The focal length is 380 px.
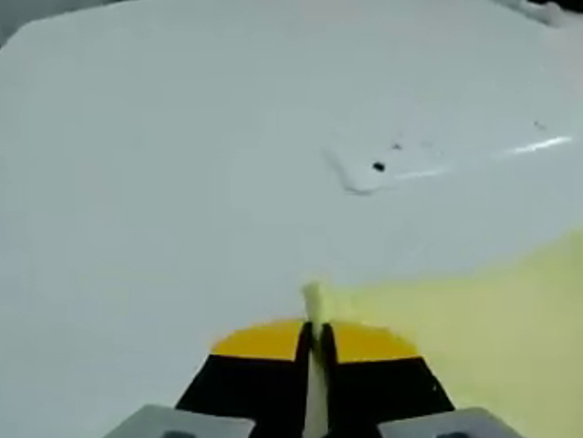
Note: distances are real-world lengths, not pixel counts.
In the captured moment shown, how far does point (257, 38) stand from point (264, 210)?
0.319 meters

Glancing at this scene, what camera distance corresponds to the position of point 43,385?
16.0 cm

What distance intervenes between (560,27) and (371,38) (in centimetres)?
66.8

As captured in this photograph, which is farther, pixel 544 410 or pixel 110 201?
pixel 110 201

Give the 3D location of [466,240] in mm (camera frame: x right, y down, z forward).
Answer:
(121, 18, 241)

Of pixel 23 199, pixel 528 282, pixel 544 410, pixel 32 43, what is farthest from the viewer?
pixel 32 43

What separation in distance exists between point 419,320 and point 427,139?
0.194 m

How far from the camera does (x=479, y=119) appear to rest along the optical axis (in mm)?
349

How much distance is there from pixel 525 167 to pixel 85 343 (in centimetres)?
36.8

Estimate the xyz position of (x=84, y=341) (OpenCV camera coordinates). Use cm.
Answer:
(-11.7, 7.4, 18.3)

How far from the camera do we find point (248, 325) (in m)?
0.200

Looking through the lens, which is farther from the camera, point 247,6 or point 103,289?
point 247,6

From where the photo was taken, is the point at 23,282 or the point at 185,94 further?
the point at 185,94

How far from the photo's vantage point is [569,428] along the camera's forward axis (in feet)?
0.421

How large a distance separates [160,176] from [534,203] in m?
0.302

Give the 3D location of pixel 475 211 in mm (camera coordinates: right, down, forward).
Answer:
(138, -1, 259)

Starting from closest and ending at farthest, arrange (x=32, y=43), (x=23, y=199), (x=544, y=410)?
(x=544, y=410) < (x=23, y=199) < (x=32, y=43)

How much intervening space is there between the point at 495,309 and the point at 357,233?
0.102m

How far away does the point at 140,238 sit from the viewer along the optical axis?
23.5 cm

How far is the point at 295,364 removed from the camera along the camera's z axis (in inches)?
3.64

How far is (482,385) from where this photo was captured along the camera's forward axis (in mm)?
151

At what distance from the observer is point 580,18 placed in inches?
33.99

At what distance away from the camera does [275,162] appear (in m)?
0.291
